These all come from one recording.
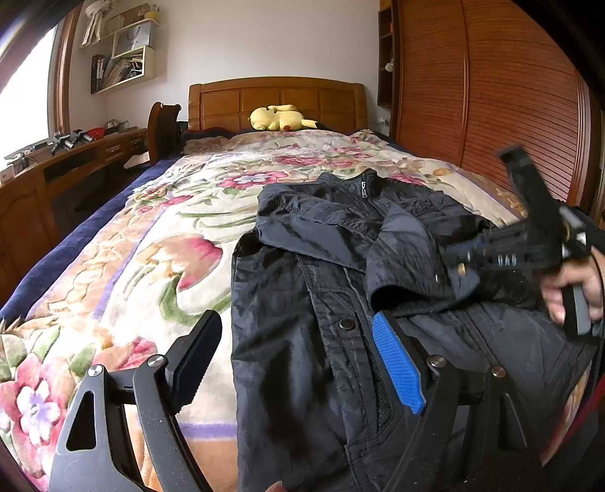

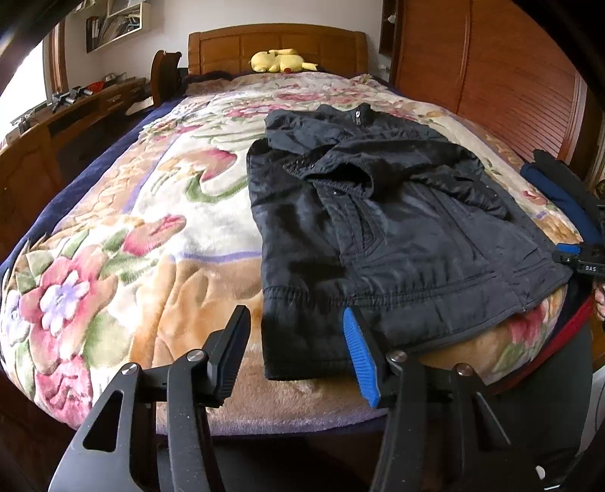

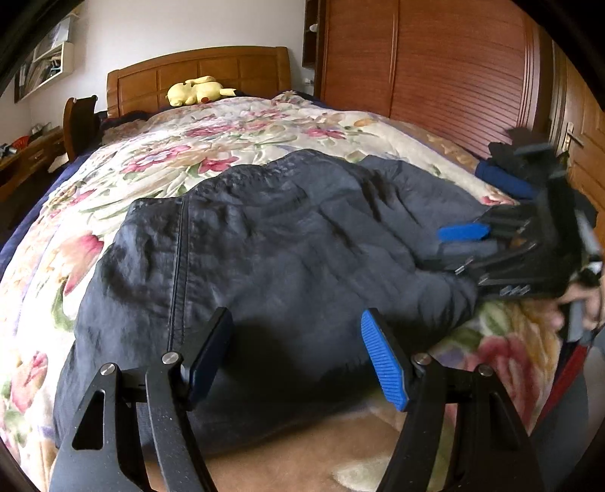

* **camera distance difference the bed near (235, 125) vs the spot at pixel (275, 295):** 65.6 cm.
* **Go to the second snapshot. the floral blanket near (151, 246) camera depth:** 20.7 cm.
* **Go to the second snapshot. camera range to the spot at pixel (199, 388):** 6.1 cm.
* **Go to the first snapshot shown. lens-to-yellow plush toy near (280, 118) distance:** 135.4 cm.
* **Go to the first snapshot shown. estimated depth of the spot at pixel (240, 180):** 64.1 cm.
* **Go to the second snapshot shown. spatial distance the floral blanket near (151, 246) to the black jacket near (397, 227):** 24.2 cm.
